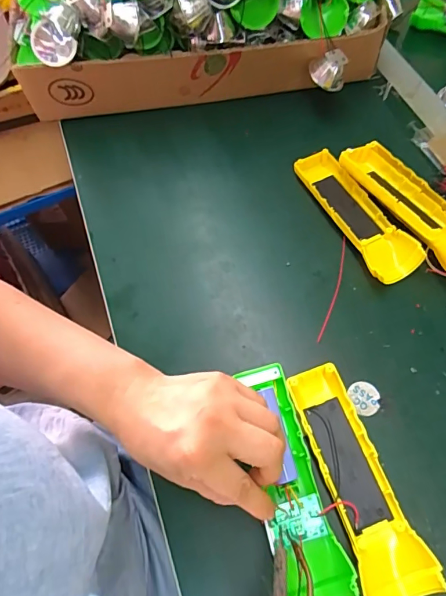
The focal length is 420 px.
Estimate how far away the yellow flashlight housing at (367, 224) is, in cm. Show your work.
Edge pixels: (297, 160), (410, 274)
True size ≈ 16.0 cm
Size in pixels = √((410 − 297)² + (274 − 160)²) = 161 px
Depth = focal length × true size / size in pixels = 420 × 16.0 / 161 = 41.7 cm
